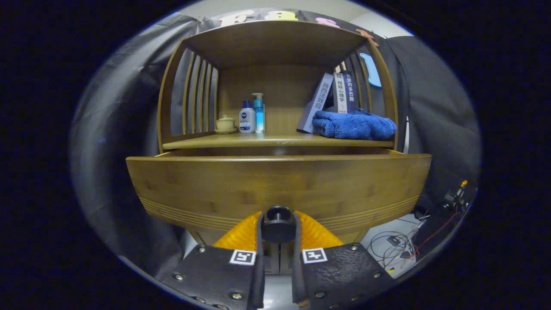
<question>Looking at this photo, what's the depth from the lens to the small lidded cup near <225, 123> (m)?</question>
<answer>0.485 m</answer>
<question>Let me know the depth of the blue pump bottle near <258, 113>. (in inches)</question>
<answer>20.0 in</answer>
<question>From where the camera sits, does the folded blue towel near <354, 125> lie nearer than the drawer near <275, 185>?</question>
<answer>nope</answer>
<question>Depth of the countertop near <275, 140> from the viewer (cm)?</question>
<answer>24.6 cm</answer>
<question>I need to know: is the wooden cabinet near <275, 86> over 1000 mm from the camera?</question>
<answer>nope</answer>
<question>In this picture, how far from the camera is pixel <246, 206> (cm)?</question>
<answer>15.5 cm</answer>
